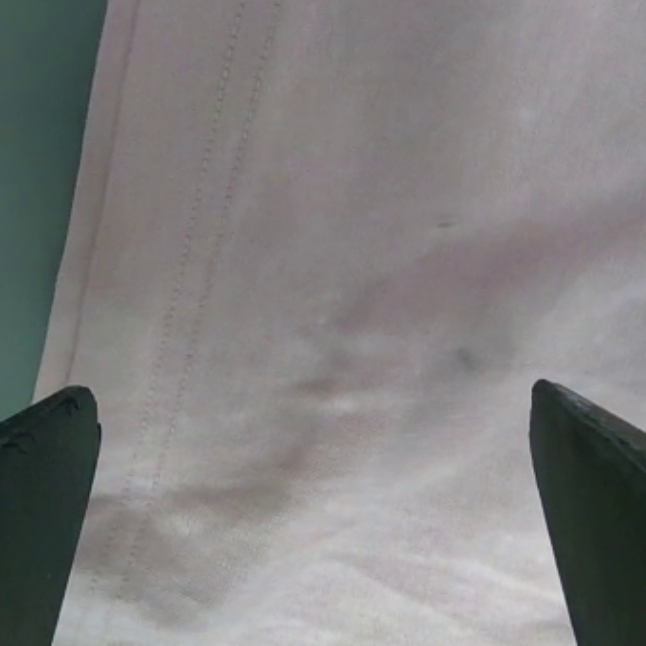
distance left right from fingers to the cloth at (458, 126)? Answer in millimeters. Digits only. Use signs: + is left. -30
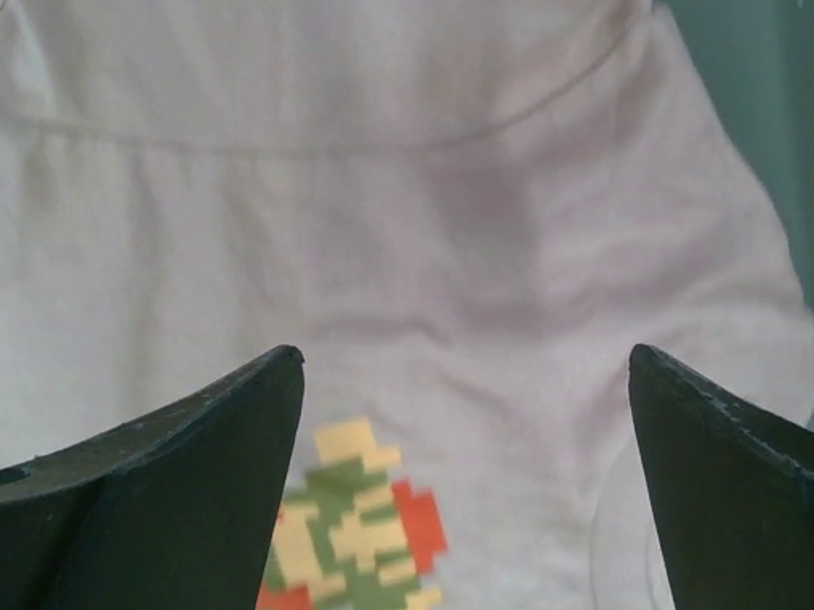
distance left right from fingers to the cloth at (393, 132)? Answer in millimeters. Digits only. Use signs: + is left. 25
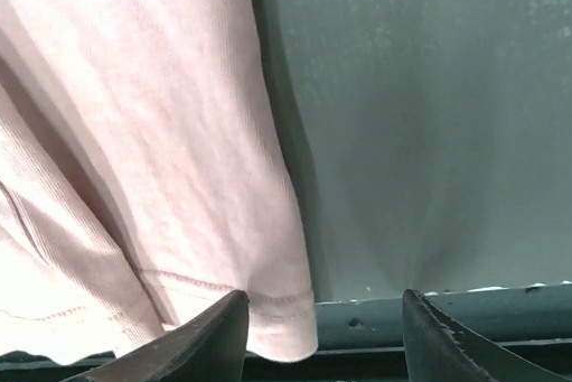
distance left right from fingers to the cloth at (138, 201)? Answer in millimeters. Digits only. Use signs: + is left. 65
